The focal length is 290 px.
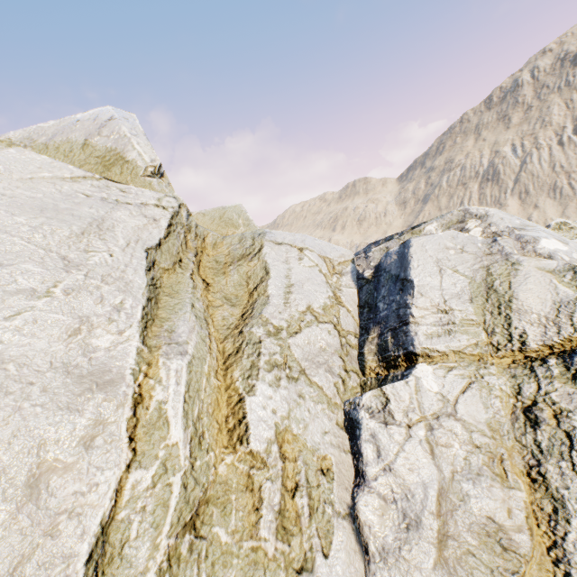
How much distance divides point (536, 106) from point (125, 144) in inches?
3454

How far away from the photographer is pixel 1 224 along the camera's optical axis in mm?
4270

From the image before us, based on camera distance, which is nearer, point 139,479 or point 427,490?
point 139,479

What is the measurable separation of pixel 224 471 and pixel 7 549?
2306 millimetres

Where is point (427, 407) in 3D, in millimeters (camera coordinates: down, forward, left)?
(1949, 4707, -2273)

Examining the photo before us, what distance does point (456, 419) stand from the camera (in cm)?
453

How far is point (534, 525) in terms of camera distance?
3707 mm

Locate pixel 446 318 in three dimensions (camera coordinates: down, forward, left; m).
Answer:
(0.58, 5.58, -3.06)

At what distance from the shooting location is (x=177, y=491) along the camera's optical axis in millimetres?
3336

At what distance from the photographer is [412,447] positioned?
4402mm

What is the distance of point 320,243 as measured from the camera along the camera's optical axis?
891 cm

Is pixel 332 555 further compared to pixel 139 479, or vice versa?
pixel 332 555

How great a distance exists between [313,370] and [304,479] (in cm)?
193

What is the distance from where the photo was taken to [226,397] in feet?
15.9

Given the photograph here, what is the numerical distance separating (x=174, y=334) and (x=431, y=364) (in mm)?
4525

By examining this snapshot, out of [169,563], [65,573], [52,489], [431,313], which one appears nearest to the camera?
[65,573]

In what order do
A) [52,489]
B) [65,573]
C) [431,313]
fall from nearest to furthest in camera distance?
[65,573] → [52,489] → [431,313]

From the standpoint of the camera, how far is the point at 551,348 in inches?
185

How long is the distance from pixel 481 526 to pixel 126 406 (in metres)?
4.82

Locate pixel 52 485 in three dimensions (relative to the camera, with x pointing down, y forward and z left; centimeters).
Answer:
(188, 275, 225)

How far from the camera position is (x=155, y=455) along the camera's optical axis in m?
3.39

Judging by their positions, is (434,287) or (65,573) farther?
(434,287)

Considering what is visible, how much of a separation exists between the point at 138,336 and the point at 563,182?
65.6 m
